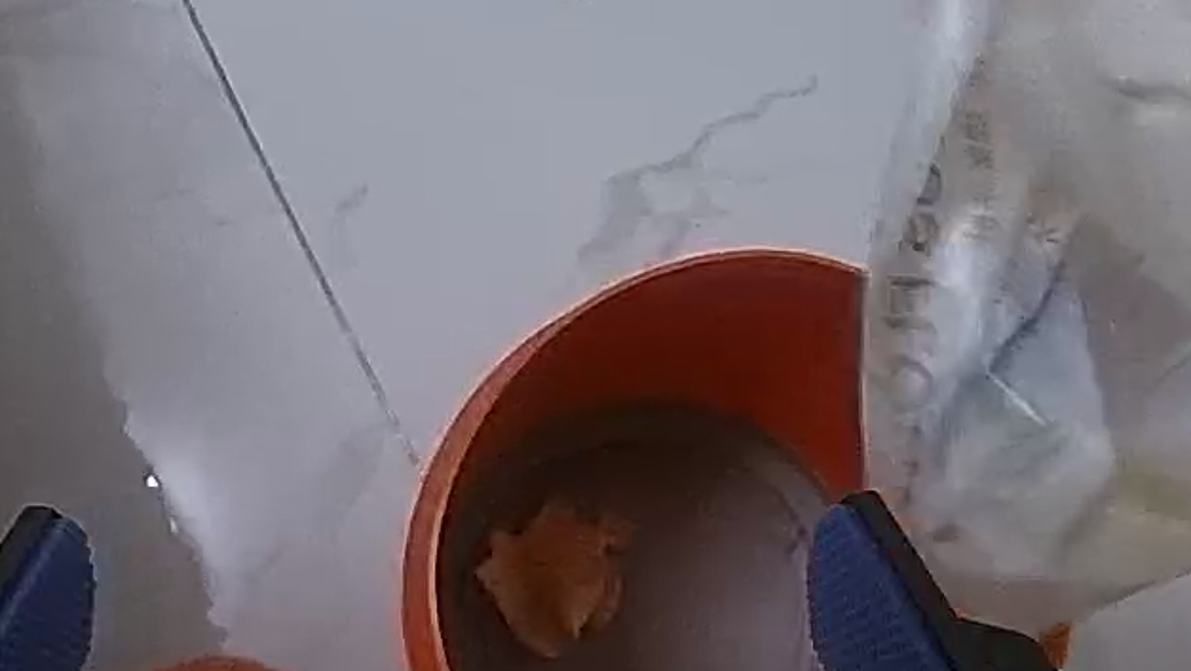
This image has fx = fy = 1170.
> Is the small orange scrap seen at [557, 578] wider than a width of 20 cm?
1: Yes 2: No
2
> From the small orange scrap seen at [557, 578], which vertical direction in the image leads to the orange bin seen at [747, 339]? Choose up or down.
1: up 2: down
1
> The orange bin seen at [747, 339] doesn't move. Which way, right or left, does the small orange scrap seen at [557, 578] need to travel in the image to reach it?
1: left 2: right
2
